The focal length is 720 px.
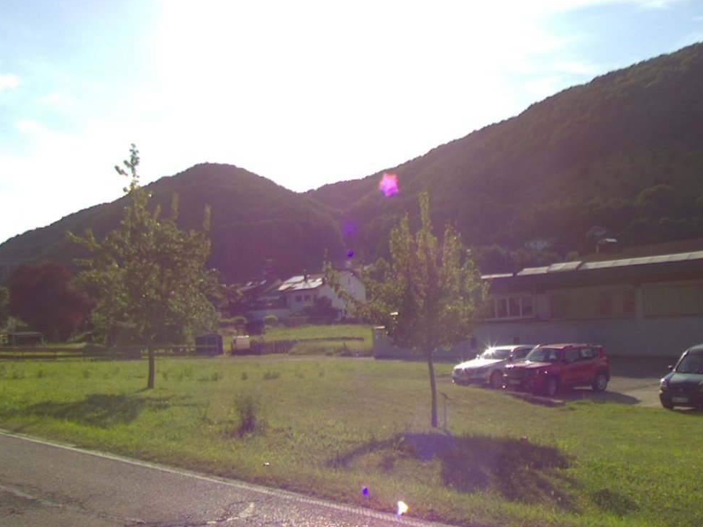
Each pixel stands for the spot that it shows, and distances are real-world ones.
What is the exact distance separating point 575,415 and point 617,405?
2.03m

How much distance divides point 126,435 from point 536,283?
3389cm

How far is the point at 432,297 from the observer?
14326mm

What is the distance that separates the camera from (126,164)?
73.3 feet

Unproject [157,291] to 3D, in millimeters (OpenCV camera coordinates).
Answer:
(-5753, 830, 21334)

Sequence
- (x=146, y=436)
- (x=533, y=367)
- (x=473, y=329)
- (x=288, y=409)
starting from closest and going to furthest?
(x=146, y=436)
(x=473, y=329)
(x=288, y=409)
(x=533, y=367)

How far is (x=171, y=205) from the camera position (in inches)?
829

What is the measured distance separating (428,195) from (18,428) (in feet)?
27.7

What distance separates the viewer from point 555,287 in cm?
4179

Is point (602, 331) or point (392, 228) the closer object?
point (392, 228)

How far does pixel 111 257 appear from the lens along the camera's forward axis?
831 inches

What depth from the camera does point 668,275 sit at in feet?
119

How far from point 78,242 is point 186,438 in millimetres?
11811

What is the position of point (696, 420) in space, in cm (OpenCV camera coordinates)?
(852, 378, 1751)

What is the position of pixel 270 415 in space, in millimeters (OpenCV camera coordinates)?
(-1632, 2993, 14290)

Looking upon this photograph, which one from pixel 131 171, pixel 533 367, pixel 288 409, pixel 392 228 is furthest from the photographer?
pixel 533 367

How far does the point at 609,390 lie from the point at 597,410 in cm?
580

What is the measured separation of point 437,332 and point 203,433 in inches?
200

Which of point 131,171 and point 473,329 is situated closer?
point 473,329

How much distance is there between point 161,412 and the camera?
14.7m

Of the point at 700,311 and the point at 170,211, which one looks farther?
the point at 700,311

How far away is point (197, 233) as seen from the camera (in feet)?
67.8

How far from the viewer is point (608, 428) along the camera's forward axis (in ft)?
53.6
